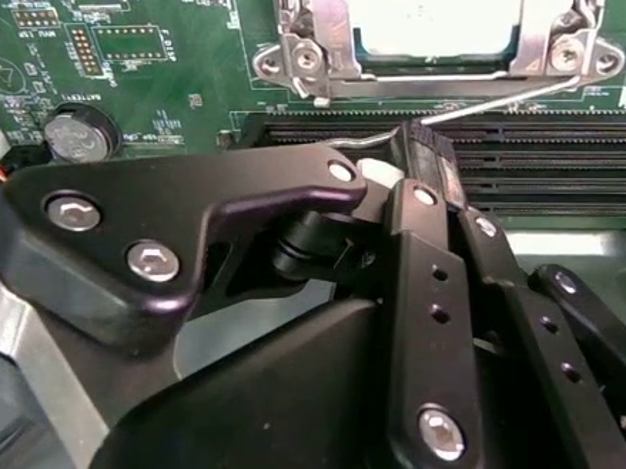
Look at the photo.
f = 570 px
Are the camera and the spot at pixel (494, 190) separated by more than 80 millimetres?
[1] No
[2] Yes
2
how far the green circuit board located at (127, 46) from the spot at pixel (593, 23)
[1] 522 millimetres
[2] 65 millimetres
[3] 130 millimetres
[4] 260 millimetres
3
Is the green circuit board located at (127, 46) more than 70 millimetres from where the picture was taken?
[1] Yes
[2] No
1
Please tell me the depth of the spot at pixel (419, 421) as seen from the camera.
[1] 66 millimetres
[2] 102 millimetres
1
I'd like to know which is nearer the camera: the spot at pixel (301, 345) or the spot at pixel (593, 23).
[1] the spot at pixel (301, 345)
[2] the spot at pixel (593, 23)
1
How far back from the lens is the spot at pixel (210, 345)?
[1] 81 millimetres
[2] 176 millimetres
2
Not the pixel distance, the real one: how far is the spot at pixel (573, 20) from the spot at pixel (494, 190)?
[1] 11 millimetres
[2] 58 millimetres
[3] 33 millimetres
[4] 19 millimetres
2
